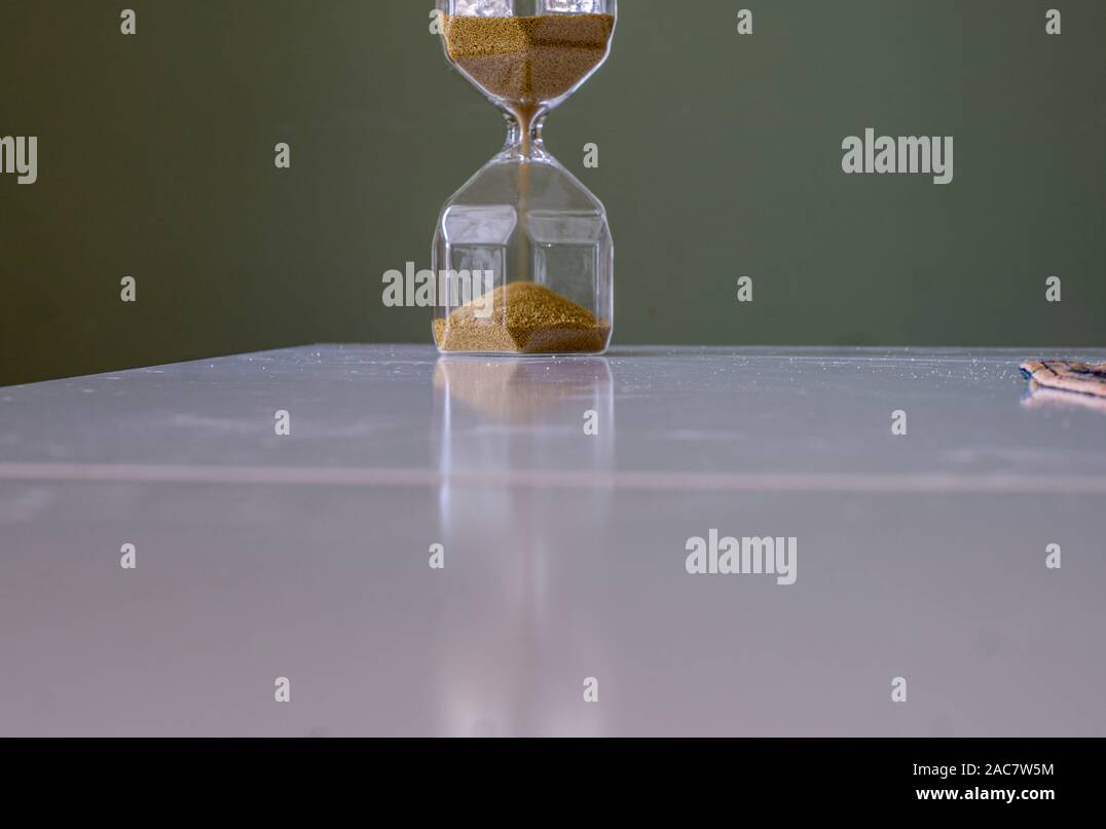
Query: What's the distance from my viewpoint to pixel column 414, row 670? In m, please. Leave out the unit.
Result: 0.406
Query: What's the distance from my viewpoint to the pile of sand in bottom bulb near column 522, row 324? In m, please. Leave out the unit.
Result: 0.761
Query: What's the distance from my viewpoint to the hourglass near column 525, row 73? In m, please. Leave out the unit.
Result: 0.782
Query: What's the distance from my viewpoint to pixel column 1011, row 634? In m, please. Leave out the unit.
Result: 0.405
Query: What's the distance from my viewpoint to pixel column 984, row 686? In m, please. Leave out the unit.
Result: 0.401
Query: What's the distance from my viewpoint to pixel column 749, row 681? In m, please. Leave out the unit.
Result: 0.403
